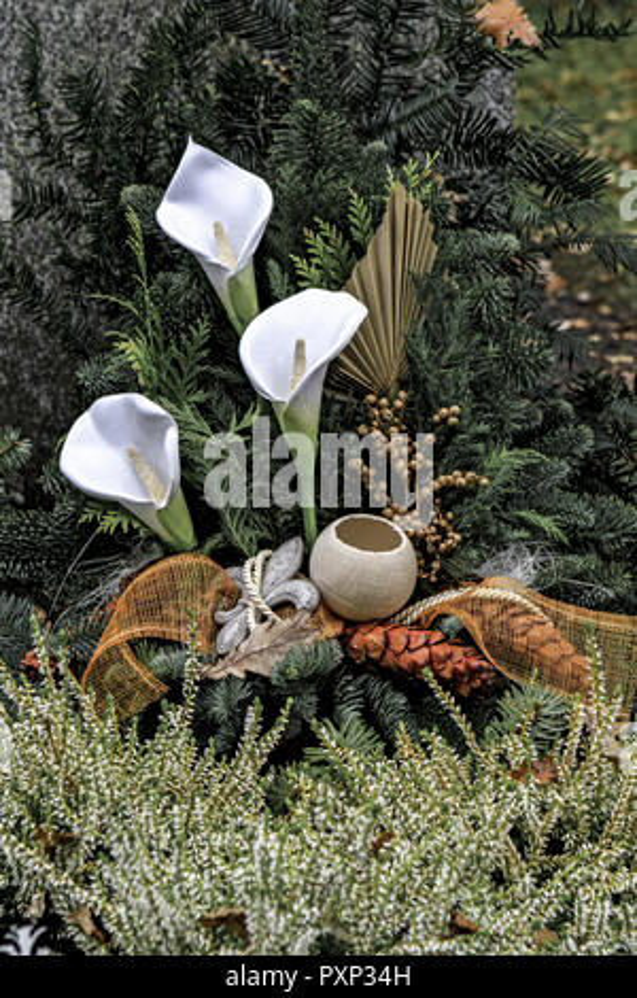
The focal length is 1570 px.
The dried palm leaf fan seen at (x=387, y=296) — depth, in m? Roughly is fine. Number only.

1.3

Depth to the large pine cone seen at (x=421, y=655), please. Report lengths in m. Roughly is fine. Number only.

1.2

What's the camera's distance to the calla lily flower seen at (x=300, y=368), in m? Roughly is fine. Number only.

1.2

Where along the depth axis is the beige ceramic pot seen at (x=364, y=568), counting from the camera, in m? Roughly is fine. Number only.

1.2

which is nearer, the dried berry cluster seen at (x=406, y=472) or the spot at pixel (x=24, y=349)

dried berry cluster seen at (x=406, y=472)

what depth is the spot at pixel (x=217, y=317) at
Report lengths in m. Roughly is fine. Number only.

1.4

Range to the spot at pixel (x=342, y=686), in m? Roughly is fine. Number only.

1.2

